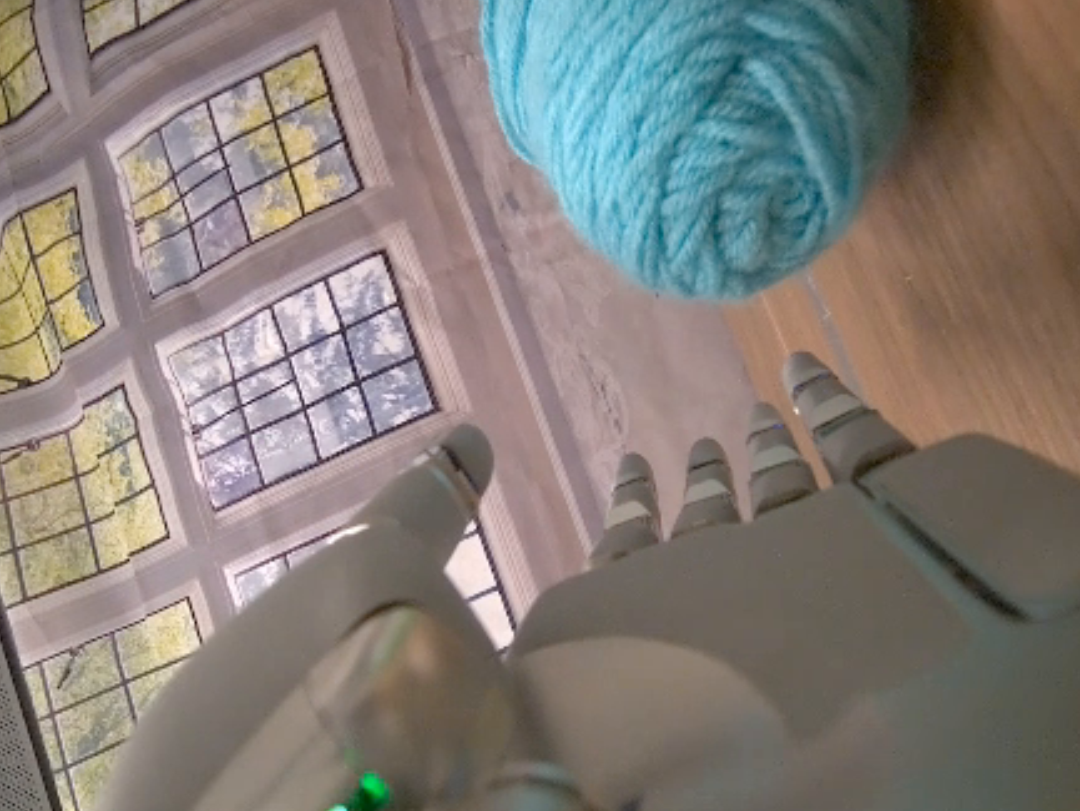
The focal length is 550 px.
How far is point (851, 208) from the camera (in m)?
0.148
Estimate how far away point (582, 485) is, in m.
0.548
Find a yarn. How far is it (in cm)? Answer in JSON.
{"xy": [699, 51], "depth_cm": 12.5}
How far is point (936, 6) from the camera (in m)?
0.142
